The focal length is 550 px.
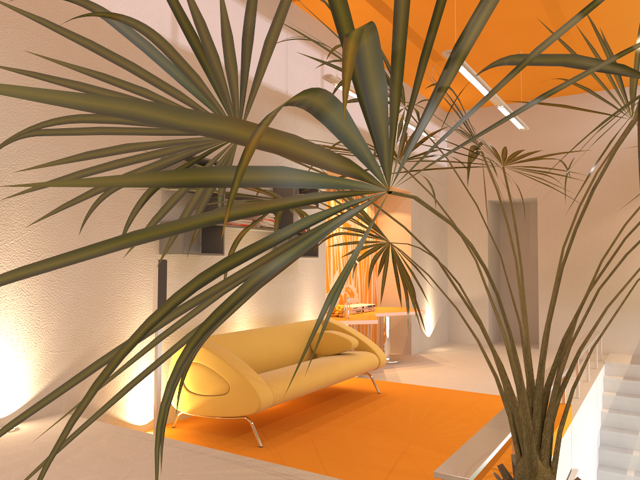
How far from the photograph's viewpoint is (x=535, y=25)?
261 inches

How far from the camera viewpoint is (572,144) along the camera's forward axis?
366 inches

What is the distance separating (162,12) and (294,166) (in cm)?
214

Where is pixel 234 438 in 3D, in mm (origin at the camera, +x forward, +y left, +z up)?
(4088, 629, -1463)

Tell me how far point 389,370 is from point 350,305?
103cm

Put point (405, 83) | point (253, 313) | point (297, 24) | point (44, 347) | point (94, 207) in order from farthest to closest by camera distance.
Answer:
point (405, 83) > point (297, 24) > point (253, 313) > point (44, 347) > point (94, 207)

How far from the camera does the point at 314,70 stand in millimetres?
6432

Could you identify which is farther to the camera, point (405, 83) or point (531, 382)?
point (405, 83)

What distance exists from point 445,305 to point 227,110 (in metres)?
9.23

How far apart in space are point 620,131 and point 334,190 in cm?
484

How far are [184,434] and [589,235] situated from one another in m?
7.50

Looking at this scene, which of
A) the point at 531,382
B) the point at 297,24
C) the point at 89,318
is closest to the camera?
the point at 531,382

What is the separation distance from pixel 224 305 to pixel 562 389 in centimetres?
154

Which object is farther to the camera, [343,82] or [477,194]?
[477,194]

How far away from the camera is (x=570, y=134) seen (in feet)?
30.6

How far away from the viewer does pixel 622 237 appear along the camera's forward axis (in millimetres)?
8851

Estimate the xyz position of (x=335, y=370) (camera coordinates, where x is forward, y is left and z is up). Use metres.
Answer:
(4.75, -0.13, -1.12)

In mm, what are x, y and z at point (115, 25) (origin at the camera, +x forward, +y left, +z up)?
(1293, 478, 501)

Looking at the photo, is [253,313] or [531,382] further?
[253,313]

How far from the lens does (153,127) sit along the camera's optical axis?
1.46m

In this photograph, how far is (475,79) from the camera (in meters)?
5.42

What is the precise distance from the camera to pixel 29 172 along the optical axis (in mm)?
3502

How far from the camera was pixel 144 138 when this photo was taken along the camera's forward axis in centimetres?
429
